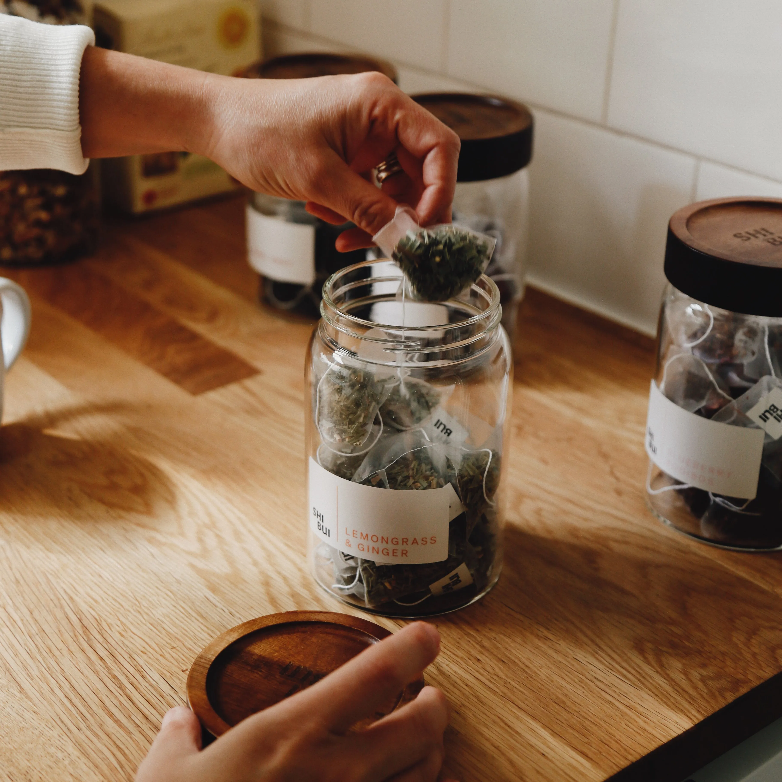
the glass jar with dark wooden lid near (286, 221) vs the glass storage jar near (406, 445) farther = the glass jar with dark wooden lid
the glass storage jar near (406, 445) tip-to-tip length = 159mm
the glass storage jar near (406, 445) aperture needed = 89mm
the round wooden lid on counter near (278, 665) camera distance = 640mm
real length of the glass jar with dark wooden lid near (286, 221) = 167mm
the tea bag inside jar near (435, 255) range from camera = 652mm
